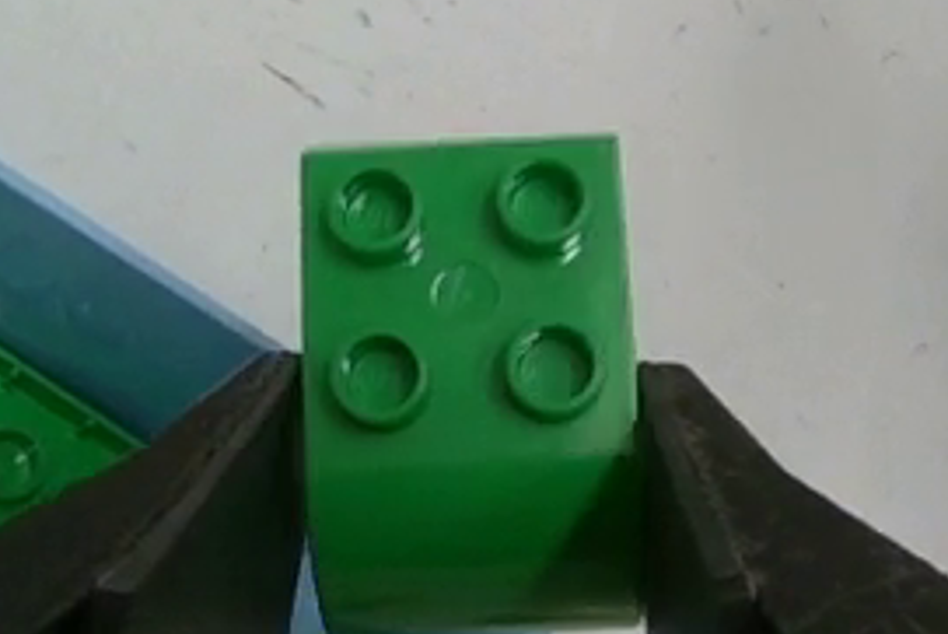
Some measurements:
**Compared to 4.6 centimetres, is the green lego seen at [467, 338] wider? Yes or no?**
no

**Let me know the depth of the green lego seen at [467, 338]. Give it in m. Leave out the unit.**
0.130

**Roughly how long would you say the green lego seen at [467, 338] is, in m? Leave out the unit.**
0.047

